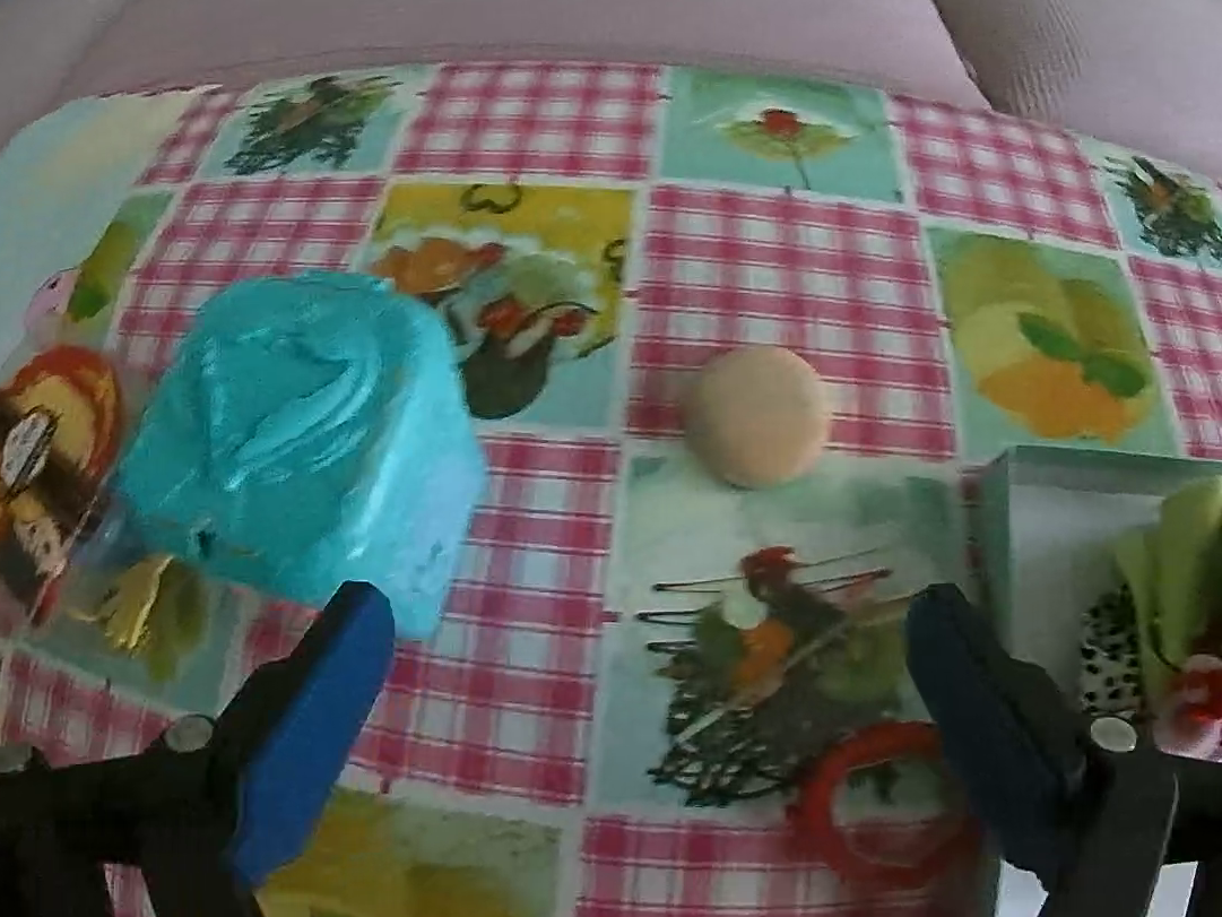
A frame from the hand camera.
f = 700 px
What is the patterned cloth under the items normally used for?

covering a table

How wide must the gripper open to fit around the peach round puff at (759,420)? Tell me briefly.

It's about 53 mm across.

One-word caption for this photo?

Tabletop

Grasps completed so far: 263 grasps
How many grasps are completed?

263 grasps

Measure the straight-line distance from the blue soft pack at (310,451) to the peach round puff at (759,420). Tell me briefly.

Approximately 139 mm.

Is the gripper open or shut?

The gripper is open.

